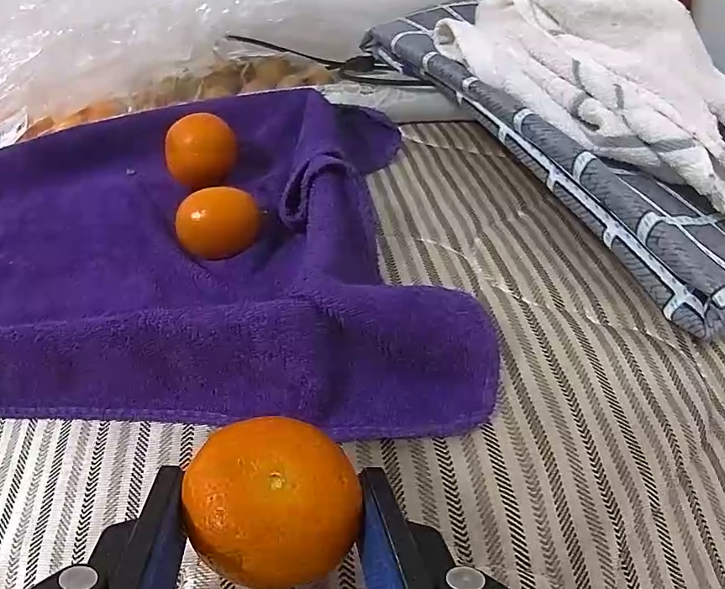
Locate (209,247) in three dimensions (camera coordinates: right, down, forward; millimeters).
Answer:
(-63, -20, 209)

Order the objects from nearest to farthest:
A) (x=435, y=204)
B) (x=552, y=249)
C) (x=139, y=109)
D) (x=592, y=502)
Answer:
1. (x=592, y=502)
2. (x=552, y=249)
3. (x=435, y=204)
4. (x=139, y=109)

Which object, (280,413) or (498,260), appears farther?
(498,260)

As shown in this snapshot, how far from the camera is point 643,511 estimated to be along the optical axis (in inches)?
5.05

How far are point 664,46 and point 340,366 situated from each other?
0.23 m

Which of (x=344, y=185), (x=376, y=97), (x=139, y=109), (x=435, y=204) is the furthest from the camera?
(x=139, y=109)

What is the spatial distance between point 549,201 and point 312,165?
0.13 m

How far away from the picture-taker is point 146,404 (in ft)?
0.51

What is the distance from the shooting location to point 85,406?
15.6 centimetres

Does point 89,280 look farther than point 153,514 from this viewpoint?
Yes

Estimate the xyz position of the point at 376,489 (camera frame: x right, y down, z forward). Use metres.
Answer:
(0.004, 0.041, 0.104)

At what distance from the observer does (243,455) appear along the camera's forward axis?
9.7 cm

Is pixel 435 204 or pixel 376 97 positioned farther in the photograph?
pixel 376 97

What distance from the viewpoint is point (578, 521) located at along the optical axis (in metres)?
0.13

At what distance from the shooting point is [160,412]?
0.515ft

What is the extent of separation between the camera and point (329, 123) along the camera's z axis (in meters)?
0.26

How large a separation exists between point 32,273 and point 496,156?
0.27m

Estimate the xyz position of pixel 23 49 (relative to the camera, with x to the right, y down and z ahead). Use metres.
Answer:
(-0.286, -0.231, 0.350)

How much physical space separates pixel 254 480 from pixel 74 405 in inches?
3.93

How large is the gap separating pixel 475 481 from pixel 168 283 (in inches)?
5.66

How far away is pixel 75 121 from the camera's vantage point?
0.34 meters

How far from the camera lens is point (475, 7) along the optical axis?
1.154ft

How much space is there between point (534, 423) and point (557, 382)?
2.0cm
